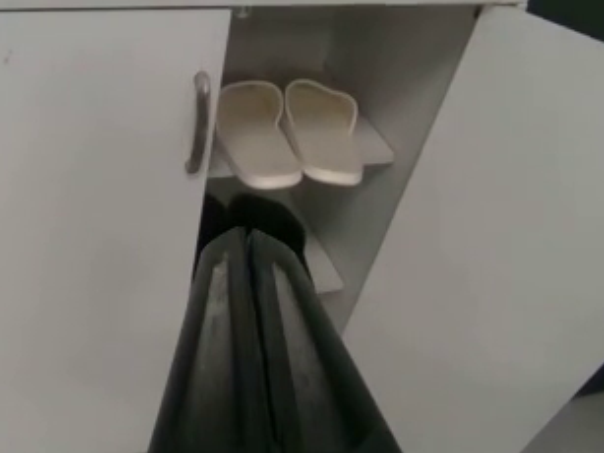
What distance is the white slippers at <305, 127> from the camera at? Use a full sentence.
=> The camera sees the white slippers at <305, 127> at a depth of 691 millimeters.
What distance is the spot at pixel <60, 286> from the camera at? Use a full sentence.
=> The camera sees the spot at pixel <60, 286> at a depth of 552 millimeters.
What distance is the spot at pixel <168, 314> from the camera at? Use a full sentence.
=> The camera sees the spot at pixel <168, 314> at a depth of 640 millimeters.
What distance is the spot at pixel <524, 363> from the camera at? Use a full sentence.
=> The camera sees the spot at pixel <524, 363> at a depth of 716 millimeters.
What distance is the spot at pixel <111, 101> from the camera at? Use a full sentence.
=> The camera sees the spot at pixel <111, 101> at a depth of 456 millimeters.
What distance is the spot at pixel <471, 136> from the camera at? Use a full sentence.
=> The camera sees the spot at pixel <471, 136> at a depth of 628 millimeters.
